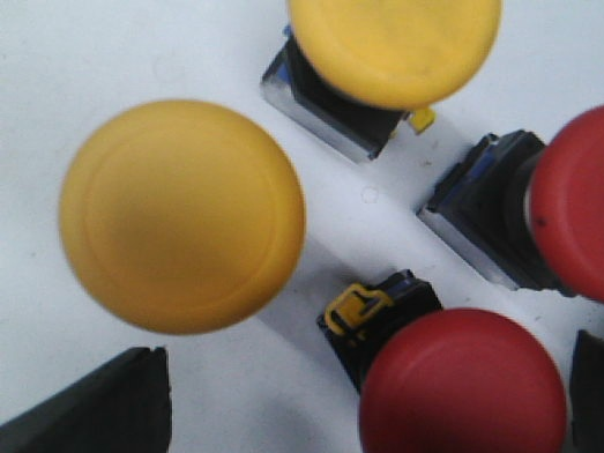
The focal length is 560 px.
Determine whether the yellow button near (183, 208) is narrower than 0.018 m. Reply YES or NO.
NO.

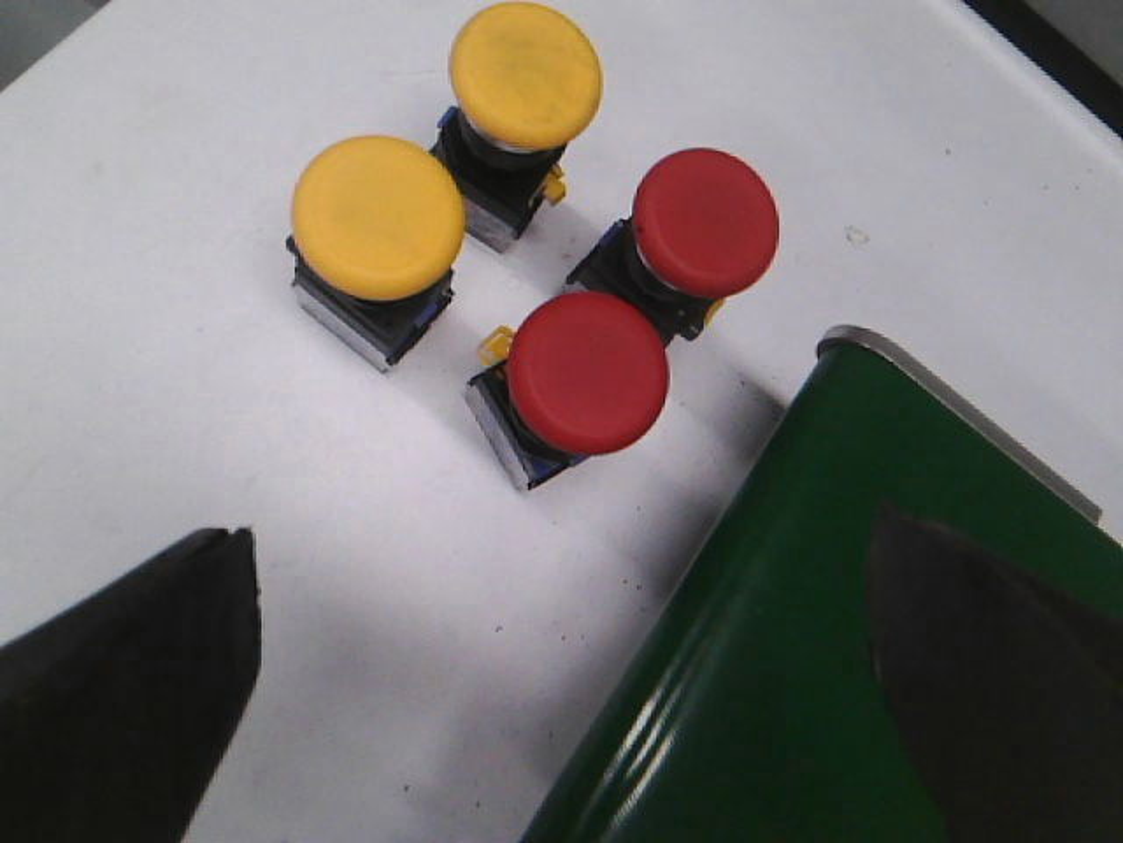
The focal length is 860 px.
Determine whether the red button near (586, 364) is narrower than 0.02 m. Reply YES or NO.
NO.

